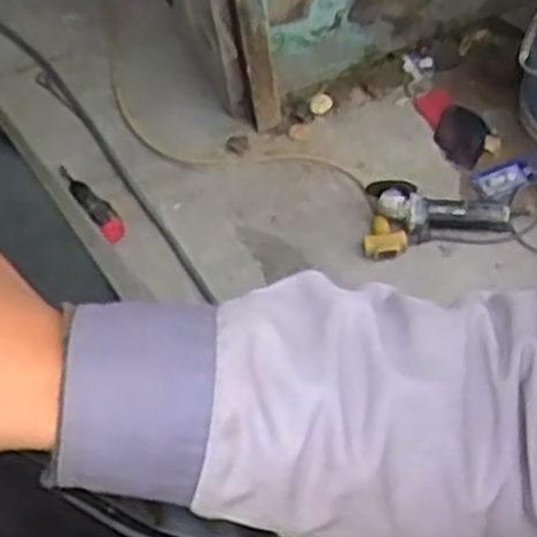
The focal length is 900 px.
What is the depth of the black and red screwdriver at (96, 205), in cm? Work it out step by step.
Edge pixels: (61, 166), (120, 241)
Real size across the view ≈ 17.8 cm
Apparent size = sqrt((120 - 61)^2 + (241 - 166)^2) = 95 px
Distance from the camera = focal length * real size / apparent size = 900 * 17.8 / 95 = 168.6 cm
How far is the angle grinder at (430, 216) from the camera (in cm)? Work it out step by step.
Edge pixels: (372, 219), (511, 219)
Real size across the view ≈ 26.1 cm
Apparent size = 511 - 372 = 139 px
Distance from the camera = focal length * real size / apparent size = 900 * 26.1 / 139 = 169.0 cm
